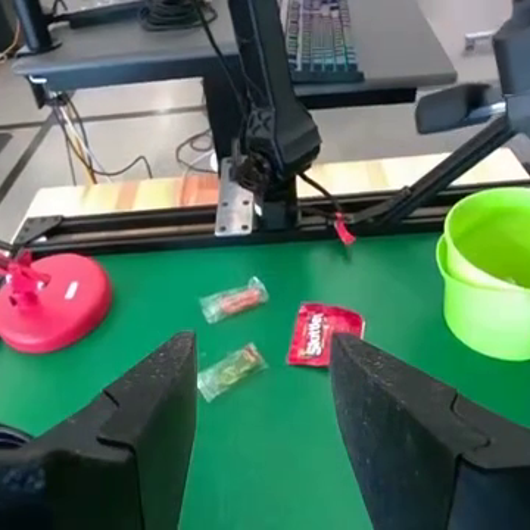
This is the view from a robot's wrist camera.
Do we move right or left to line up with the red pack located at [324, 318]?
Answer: right
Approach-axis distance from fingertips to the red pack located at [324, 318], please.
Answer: 0.382 meters
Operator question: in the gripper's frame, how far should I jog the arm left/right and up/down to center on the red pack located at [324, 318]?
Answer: 0.102 meters to the right and 0.176 meters down
